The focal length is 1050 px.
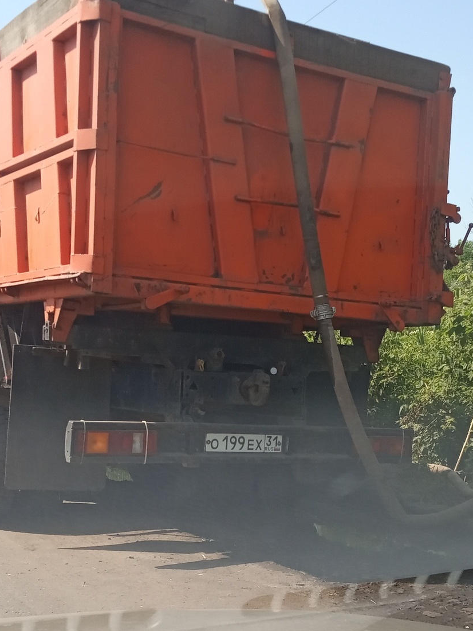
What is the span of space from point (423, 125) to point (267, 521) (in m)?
3.15

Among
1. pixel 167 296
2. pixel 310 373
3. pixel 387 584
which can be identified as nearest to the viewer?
pixel 387 584

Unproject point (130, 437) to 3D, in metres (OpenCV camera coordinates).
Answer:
(-0.67, 0.77, 6.61)

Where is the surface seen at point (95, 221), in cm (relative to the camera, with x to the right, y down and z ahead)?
(-82, -54, 624)

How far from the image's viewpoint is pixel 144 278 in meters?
6.44

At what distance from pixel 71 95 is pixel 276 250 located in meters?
1.60

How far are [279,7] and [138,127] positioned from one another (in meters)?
1.19

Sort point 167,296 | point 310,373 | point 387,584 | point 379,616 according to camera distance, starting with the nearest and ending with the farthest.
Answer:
1. point 379,616
2. point 387,584
3. point 167,296
4. point 310,373

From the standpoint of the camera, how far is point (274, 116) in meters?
6.94

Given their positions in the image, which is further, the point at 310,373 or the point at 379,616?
the point at 310,373

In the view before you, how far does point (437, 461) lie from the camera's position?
9160mm

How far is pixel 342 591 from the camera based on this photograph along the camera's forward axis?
5104mm

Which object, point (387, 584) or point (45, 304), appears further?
point (45, 304)

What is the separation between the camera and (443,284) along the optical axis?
24.8 feet

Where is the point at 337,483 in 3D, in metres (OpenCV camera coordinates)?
(0.72, 1.20, 7.41)

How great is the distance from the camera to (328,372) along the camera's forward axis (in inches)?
300

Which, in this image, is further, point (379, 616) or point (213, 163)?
point (213, 163)

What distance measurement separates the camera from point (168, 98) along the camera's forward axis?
6539 millimetres

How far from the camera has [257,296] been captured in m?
6.80

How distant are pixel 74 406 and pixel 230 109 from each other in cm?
220

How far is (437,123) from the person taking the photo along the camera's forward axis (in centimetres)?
753

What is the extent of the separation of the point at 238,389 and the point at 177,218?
1.36 m

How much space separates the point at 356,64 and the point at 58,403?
9.93 feet
